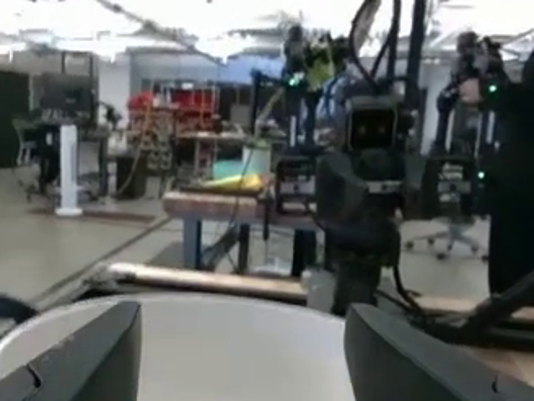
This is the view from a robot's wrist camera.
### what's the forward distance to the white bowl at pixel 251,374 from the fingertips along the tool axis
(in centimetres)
10.8

